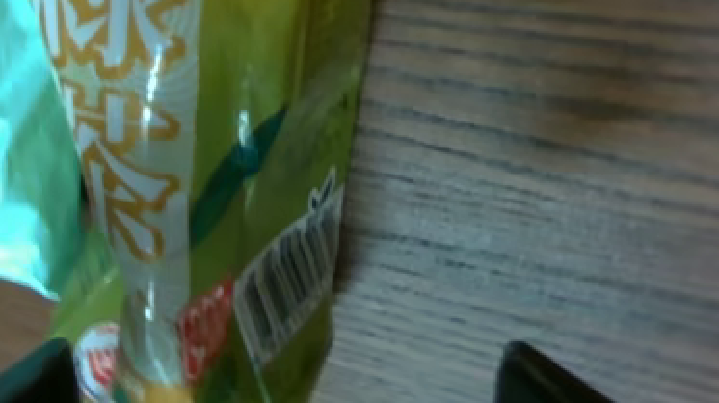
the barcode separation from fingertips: 1.5 cm
